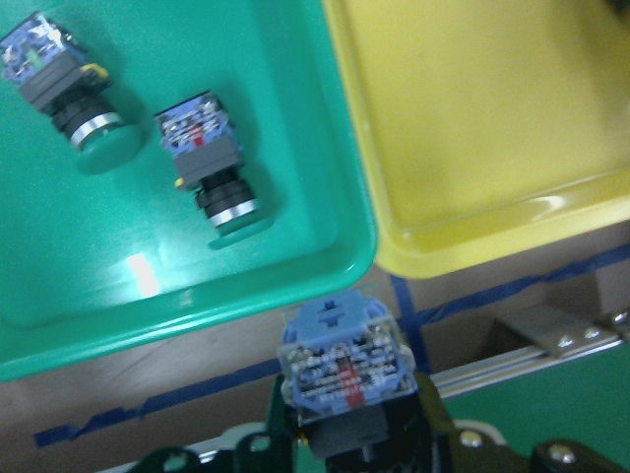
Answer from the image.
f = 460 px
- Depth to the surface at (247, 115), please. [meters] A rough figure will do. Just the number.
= 0.27
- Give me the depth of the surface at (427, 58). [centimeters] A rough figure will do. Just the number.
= 27
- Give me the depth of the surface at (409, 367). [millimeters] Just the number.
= 129
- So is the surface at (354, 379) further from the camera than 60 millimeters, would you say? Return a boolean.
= True
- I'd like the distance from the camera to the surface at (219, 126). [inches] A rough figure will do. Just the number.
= 9
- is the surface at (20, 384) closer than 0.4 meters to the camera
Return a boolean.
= True
